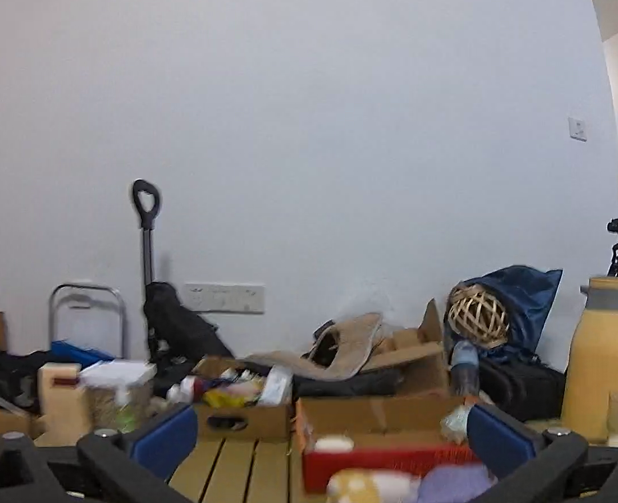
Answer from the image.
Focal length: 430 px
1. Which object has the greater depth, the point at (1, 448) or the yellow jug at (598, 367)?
yellow jug at (598, 367)
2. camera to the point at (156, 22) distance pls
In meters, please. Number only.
1.34
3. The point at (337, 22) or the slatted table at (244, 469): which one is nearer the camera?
slatted table at (244, 469)
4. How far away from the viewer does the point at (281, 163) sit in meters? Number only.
1.34
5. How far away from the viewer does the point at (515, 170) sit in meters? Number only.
1.37
